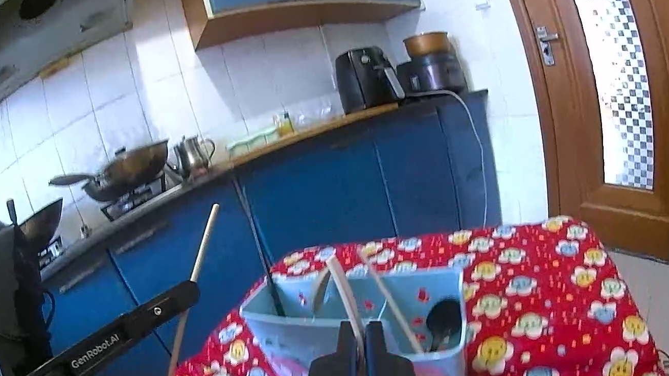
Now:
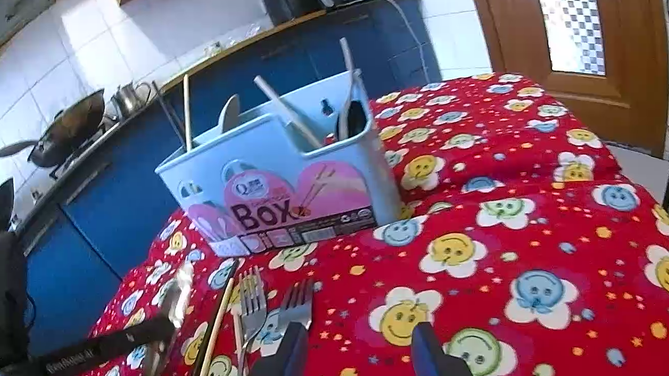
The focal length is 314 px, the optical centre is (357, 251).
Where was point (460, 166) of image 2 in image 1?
[527, 356]
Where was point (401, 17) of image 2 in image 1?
[467, 116]
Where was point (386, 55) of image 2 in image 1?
[448, 156]
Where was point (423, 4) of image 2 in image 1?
[488, 103]
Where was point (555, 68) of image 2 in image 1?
[607, 180]
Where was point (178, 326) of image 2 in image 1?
out of view
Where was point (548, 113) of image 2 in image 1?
[609, 291]
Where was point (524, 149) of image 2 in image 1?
[584, 344]
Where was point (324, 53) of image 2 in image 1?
[391, 148]
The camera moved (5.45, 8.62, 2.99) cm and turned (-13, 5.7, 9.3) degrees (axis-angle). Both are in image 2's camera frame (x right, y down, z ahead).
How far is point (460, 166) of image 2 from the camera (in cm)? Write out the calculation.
Same point in image 1: (527, 356)
Lens distortion: too large to triangulate
Depth ≈ 25.0 cm
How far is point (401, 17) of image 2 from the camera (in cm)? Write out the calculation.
Same point in image 1: (467, 116)
Lens distortion: too large to triangulate
Depth ≈ 109.0 cm
